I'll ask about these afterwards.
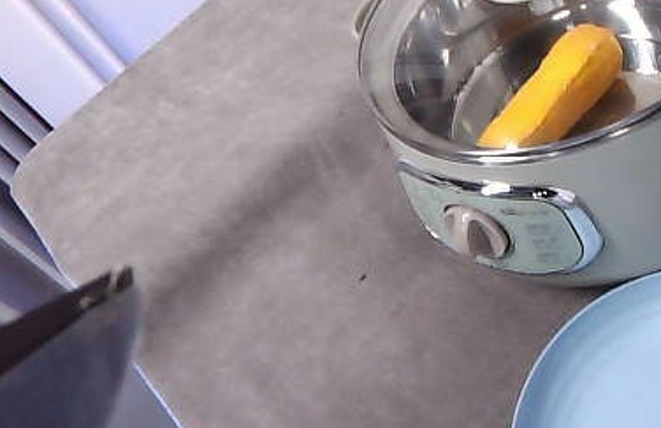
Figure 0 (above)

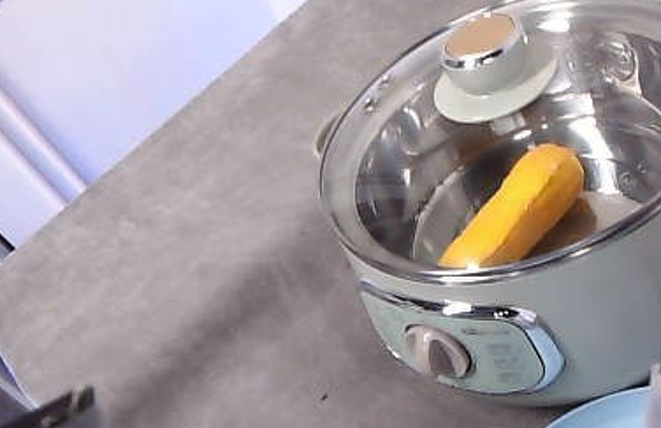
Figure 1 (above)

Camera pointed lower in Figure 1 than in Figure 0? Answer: No.
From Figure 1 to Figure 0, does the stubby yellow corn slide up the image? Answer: Yes.
